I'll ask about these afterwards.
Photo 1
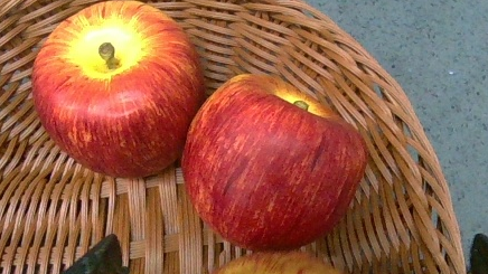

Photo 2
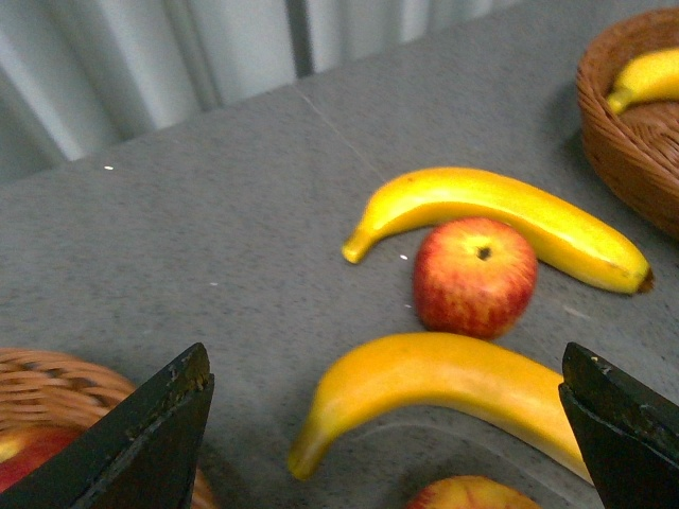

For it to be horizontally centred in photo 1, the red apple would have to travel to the right.
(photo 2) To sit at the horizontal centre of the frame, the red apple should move left.
